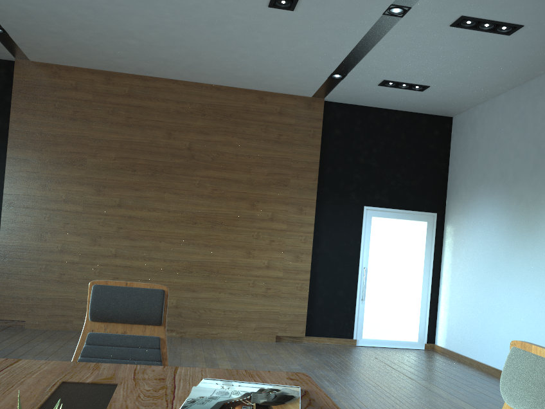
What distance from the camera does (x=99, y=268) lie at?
8.07 metres

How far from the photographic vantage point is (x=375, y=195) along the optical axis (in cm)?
888

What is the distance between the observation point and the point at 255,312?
836 cm

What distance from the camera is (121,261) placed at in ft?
26.6

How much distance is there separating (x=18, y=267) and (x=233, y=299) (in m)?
3.03

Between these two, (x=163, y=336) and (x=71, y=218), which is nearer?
(x=163, y=336)

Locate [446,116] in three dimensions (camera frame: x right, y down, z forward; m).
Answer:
(2.77, -1.39, 9.15)

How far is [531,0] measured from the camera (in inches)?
201

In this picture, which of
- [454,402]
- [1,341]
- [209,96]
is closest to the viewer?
[454,402]

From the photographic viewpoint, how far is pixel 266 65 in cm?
747

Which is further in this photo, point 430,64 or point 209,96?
point 209,96

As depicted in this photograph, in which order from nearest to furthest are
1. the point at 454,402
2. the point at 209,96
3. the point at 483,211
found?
1. the point at 454,402
2. the point at 483,211
3. the point at 209,96

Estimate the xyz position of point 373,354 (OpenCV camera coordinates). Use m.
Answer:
(1.43, 2.13, 7.96)

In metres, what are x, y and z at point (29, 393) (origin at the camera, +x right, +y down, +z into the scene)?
(-0.81, 0.63, 1.85)

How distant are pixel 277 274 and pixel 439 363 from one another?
2620 mm

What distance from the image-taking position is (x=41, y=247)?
797 cm

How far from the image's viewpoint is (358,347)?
8.50 metres

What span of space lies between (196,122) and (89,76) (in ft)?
5.29

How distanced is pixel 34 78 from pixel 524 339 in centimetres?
729

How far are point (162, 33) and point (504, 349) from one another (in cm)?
559

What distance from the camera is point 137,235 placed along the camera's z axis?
819 cm

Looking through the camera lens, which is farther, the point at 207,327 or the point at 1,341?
the point at 207,327

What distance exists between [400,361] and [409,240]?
6.96 ft
